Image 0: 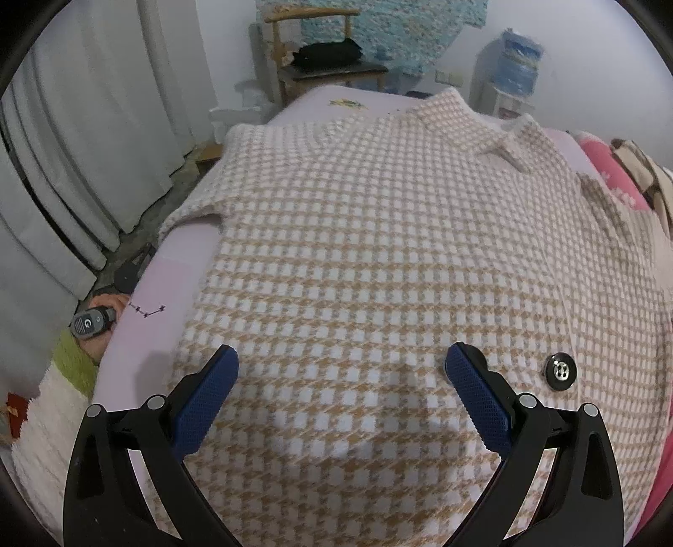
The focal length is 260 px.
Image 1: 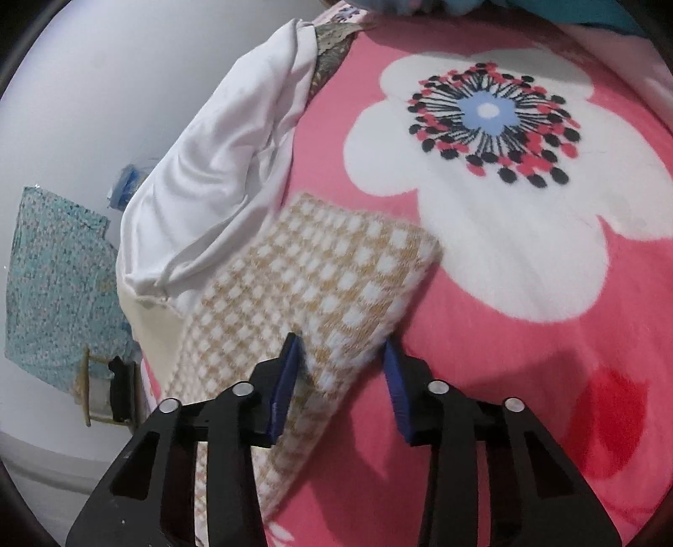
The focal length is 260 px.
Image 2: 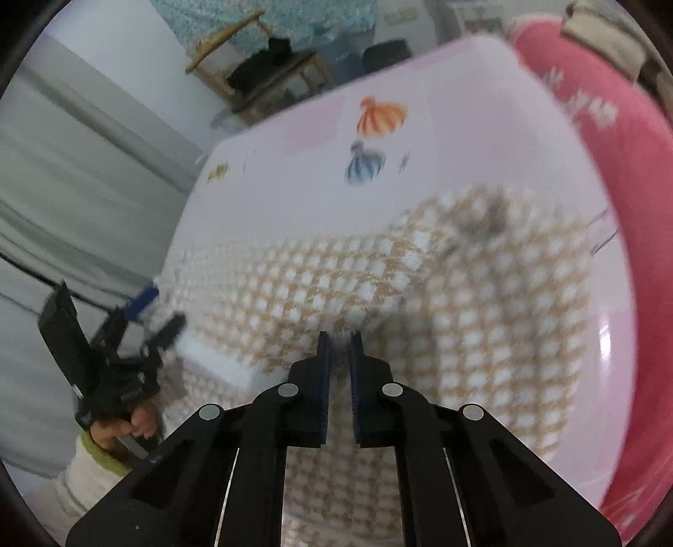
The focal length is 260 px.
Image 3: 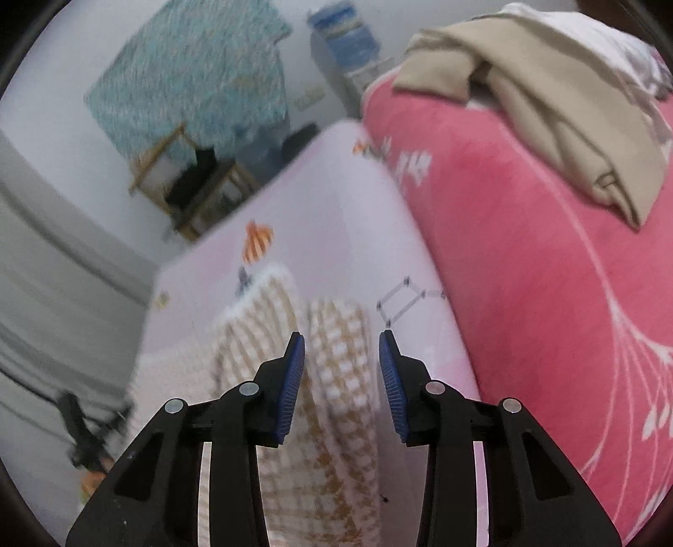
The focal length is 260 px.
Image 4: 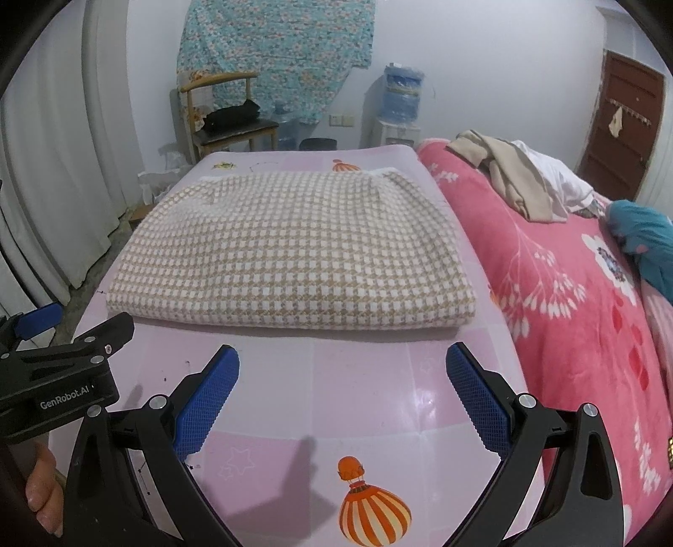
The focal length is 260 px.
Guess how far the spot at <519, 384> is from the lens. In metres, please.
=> About 0.216 m
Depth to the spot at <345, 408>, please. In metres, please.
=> About 0.205 m
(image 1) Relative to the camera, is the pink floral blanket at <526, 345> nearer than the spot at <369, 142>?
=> Yep
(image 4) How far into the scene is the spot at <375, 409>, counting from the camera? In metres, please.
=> About 0.206 m
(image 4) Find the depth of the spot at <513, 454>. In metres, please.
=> About 0.045 m
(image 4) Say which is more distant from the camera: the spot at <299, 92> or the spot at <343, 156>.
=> The spot at <299, 92>
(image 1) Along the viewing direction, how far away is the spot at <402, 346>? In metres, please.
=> About 0.107 m
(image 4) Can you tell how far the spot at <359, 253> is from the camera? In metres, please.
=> About 0.273 m
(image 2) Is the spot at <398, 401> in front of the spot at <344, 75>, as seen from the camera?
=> Yep
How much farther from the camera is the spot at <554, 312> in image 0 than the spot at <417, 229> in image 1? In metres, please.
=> 0.026 m
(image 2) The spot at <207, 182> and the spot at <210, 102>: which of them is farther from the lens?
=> The spot at <210, 102>
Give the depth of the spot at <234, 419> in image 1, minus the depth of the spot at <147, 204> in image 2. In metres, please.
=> -0.953 m
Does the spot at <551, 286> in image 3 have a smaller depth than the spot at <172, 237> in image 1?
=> Yep
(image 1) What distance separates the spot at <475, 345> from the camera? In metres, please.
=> About 0.089 m
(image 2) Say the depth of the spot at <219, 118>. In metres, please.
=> About 1.164 m
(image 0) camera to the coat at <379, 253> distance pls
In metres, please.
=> About 0.165 m
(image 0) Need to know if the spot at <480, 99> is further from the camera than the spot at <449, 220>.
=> Yep
